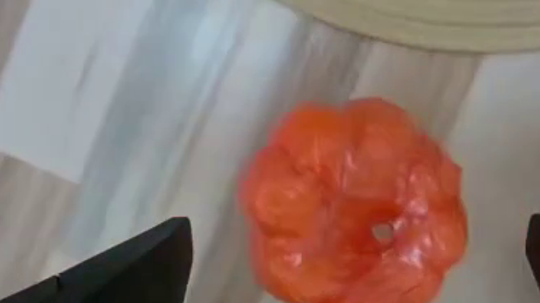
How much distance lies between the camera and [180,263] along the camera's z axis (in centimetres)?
10.1

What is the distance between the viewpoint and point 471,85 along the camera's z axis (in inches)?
7.22

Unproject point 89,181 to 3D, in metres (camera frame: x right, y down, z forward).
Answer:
(-0.073, 0.012, 0.198)

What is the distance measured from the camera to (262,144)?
0.629 feet

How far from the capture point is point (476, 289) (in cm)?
18.9

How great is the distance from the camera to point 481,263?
188mm

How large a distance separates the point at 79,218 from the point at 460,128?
0.161m

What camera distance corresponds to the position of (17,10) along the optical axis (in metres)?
0.196

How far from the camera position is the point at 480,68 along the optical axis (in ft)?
0.599

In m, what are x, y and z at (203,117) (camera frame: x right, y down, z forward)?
(-0.026, -0.014, 0.193)

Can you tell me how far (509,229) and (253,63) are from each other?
0.127 meters

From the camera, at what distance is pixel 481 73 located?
18.3 centimetres

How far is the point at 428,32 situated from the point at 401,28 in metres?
0.011

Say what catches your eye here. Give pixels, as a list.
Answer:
- orange pumpkin (354, 216)

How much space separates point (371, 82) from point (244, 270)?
0.307ft
